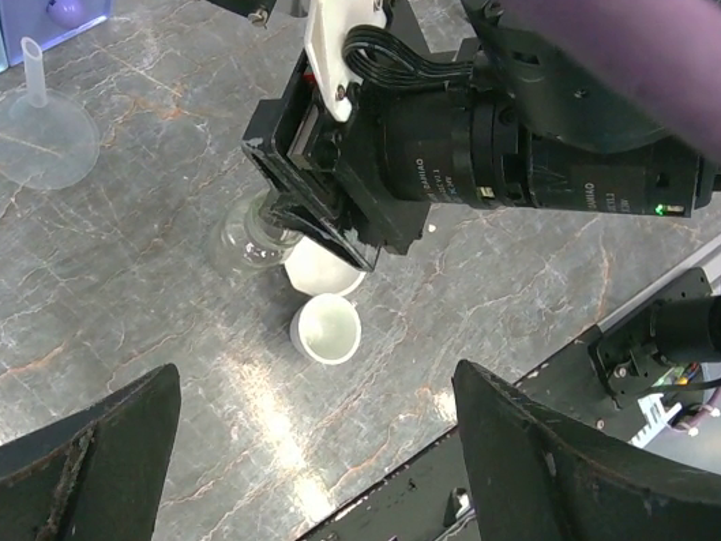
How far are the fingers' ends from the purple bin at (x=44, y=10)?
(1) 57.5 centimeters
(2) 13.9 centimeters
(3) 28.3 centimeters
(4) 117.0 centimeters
(3)
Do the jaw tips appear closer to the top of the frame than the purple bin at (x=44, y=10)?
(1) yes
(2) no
(2)
